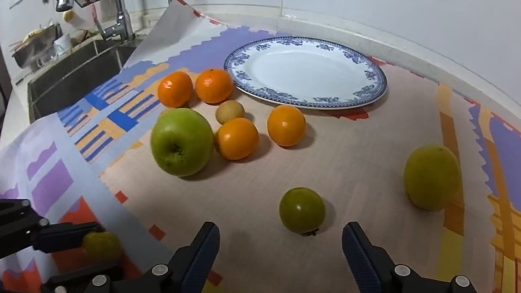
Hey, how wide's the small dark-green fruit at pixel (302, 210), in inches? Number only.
1.1
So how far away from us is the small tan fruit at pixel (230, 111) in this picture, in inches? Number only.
7.5
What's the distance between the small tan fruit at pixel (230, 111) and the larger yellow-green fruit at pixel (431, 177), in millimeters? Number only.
169
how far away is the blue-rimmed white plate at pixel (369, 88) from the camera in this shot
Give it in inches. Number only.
9.9
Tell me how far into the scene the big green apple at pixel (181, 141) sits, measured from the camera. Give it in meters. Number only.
0.138
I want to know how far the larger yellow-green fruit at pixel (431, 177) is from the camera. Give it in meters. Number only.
0.131
